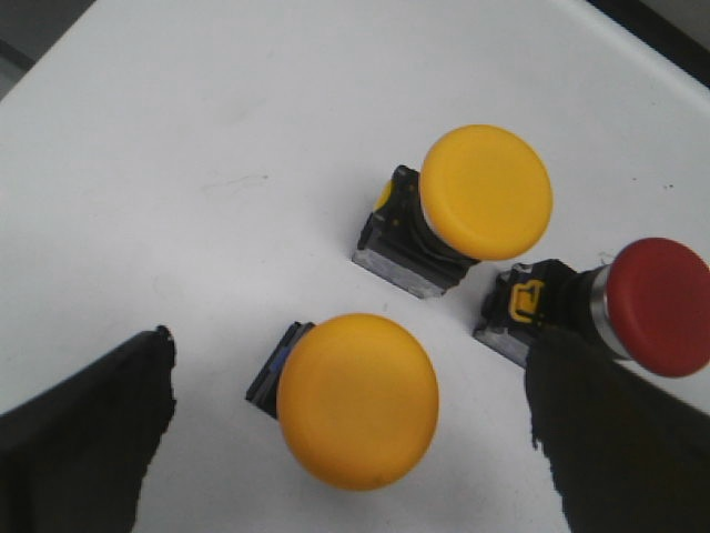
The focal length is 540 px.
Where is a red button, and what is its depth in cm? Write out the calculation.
Pixel: (659, 278)
Opposite edges: (657, 238), (657, 373)
Span in the image = 373 - 238 = 135 px
True span ~ 3.8 cm
Depth = focal length * true span / span in the image = 540 * 3.8 / 135 = 15.2 cm
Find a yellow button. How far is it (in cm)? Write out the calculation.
Pixel: (358, 391)
Opposite edges: (357, 314), (357, 489)
Span in the image = 489 - 314 = 175 px
True span ~ 3.8 cm
Depth = focal length * true span / span in the image = 540 * 3.8 / 175 = 11.7 cm
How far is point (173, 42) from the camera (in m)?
0.213
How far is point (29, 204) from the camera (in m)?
0.187
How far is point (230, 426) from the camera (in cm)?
18.5
